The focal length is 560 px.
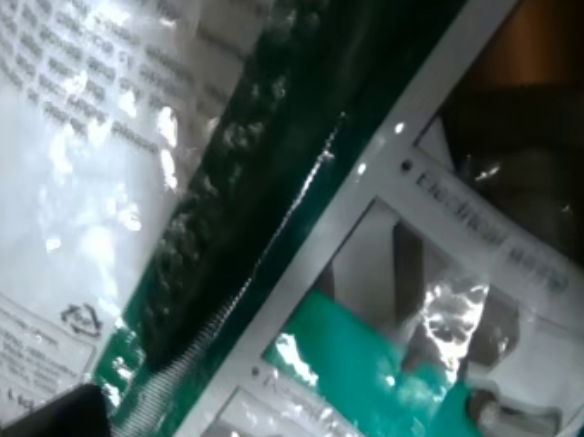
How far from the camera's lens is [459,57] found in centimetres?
7.4

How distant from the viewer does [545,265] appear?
3.13 inches

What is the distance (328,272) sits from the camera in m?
0.092

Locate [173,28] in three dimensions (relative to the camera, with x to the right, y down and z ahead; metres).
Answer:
(-0.017, -0.028, 0.085)

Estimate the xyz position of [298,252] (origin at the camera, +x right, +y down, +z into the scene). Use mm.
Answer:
(1, 6, 92)

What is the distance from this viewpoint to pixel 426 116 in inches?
3.09

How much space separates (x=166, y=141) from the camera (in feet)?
0.301

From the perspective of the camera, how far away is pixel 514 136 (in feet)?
0.246

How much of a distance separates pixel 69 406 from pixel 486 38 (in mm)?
80

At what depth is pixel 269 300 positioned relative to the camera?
0.097 meters

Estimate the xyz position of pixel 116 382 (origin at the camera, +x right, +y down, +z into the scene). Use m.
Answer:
(-0.035, 0.033, 0.116)

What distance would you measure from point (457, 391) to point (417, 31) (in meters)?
0.058

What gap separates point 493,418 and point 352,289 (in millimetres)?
33

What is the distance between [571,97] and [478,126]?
0.013 metres

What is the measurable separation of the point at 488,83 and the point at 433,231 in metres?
0.023

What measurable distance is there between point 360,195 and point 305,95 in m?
0.017

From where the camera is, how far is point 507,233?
8.0 cm

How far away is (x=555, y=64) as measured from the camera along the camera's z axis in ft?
0.231
